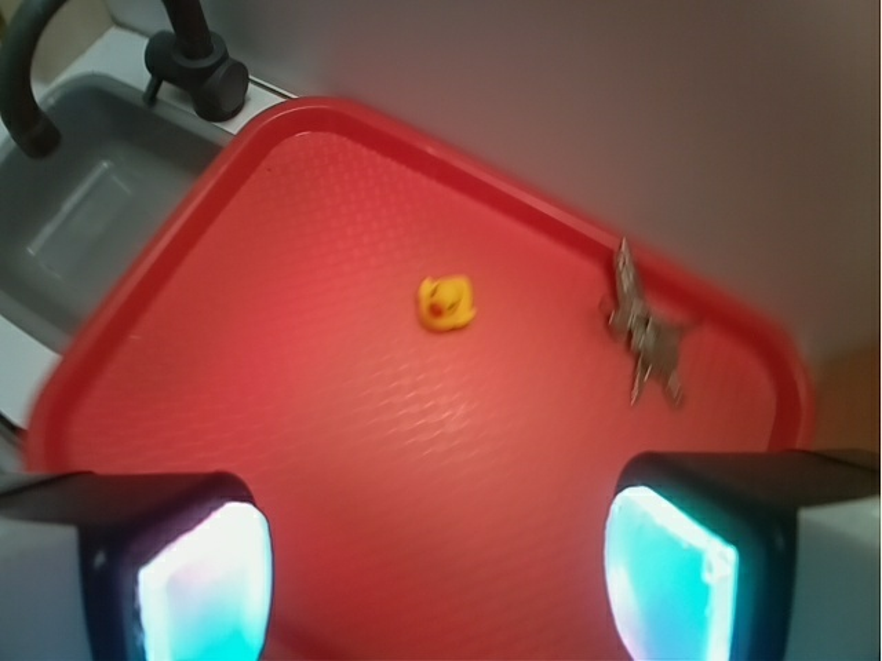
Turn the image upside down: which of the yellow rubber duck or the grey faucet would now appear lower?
the grey faucet
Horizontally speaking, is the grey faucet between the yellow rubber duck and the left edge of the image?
yes
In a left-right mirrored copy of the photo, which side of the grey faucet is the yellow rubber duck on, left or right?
left
